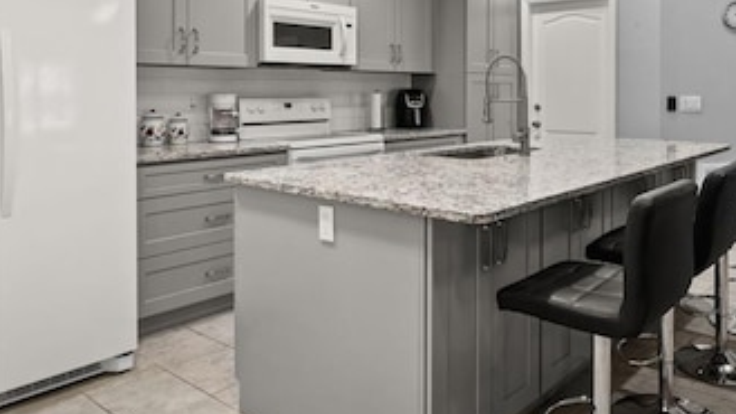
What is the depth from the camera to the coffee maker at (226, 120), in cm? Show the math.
Edge pixels: (224, 93), (224, 142)
Real size across the view ≈ 31.3 cm
Size in pixels = 142 − 93 = 49 px
Focal length ≈ 640 px
Depth = focal length × real size ÷ size in pixels = 640 × 31.3 ÷ 49 = 408.8 cm
